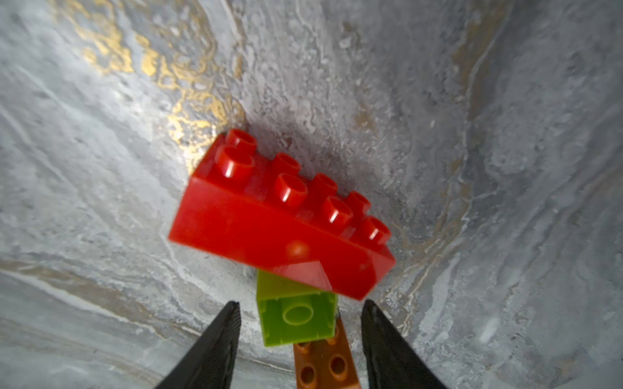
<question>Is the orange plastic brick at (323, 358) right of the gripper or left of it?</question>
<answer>From what I can see, right.</answer>
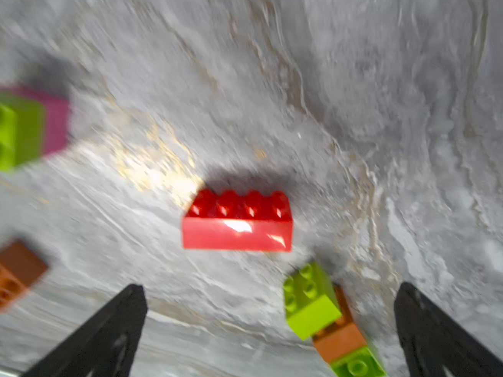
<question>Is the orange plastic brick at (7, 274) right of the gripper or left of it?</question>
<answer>From what I can see, left.</answer>
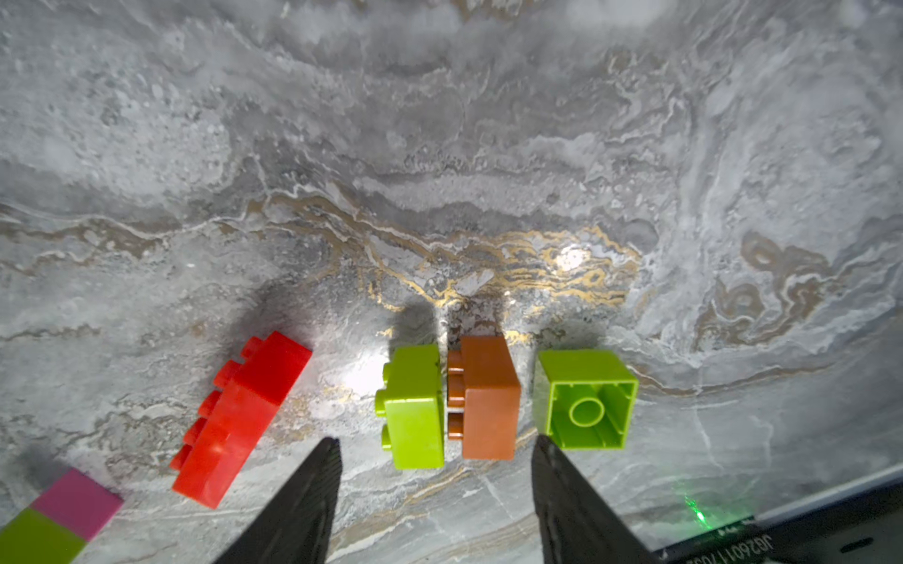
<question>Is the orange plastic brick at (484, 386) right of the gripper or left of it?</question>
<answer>From what I can see, right.</answer>
